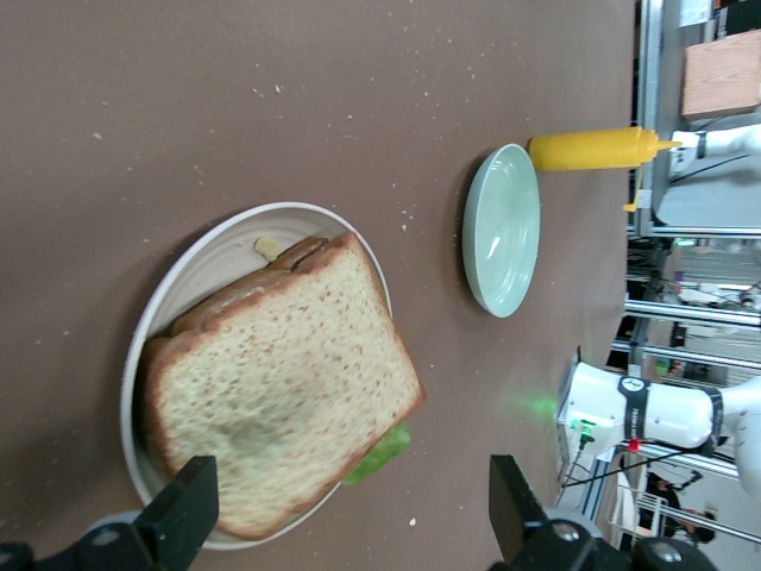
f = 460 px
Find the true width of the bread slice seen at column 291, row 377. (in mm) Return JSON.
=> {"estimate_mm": 140}
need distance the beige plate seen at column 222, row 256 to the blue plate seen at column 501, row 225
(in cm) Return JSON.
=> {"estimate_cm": 38.7}
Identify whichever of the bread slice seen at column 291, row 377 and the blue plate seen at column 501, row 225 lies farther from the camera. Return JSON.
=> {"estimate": "blue plate"}
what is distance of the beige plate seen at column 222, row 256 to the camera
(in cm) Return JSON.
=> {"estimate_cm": 24.8}
